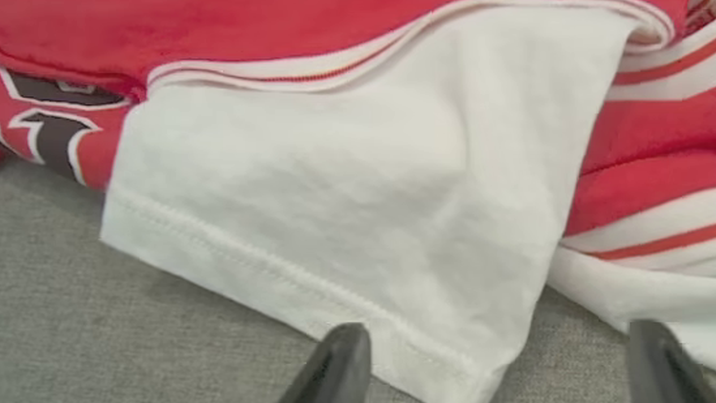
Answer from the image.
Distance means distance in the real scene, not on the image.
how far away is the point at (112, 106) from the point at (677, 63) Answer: ~7.2 inches
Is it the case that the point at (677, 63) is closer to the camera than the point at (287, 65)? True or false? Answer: true
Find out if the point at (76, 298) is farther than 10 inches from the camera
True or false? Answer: false
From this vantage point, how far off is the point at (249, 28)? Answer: ~8.8 inches
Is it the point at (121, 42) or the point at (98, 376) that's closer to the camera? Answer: the point at (98, 376)
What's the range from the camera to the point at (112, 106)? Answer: ~9.5 inches
